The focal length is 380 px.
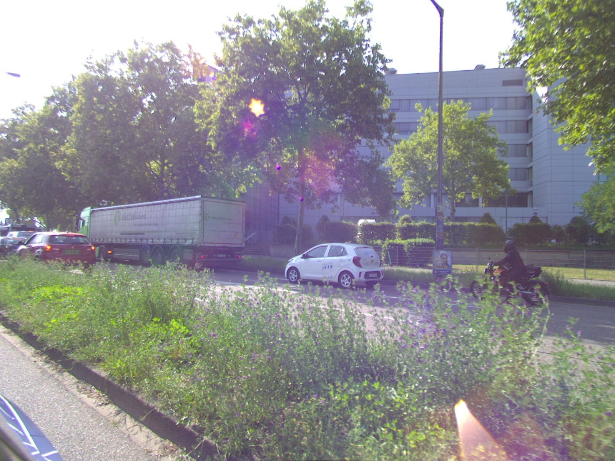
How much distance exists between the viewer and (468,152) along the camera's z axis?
108 ft

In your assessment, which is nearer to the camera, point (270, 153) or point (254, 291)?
point (254, 291)

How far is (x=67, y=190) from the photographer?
3729cm

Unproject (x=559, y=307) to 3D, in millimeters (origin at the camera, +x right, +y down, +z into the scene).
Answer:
(6096, 1806, 9020)

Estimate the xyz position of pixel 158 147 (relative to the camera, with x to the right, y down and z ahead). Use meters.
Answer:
(-9.53, -5.19, 25.02)

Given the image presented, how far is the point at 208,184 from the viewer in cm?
2724

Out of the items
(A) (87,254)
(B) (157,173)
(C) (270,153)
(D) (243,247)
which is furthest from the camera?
(B) (157,173)

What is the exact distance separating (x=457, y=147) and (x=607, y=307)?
26.8 meters

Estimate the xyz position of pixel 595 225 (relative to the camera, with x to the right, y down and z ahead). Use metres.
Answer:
(19.69, -0.33, 25.44)

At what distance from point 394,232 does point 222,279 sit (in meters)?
18.2

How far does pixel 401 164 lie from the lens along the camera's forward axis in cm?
3756

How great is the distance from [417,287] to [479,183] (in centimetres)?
2446

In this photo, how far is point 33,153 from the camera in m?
36.8

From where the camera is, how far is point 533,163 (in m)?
56.0

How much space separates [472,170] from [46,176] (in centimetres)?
3919

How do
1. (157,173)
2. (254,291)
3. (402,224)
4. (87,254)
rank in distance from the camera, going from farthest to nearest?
(157,173) → (402,224) → (87,254) → (254,291)

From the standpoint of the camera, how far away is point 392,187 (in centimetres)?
1765

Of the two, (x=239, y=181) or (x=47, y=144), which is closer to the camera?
(x=239, y=181)

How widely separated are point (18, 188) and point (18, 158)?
11.1m

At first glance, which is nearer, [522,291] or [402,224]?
[522,291]

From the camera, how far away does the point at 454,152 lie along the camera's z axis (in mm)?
32734

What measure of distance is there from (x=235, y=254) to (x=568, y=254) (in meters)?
24.0

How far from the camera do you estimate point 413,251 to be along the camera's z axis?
24769 millimetres
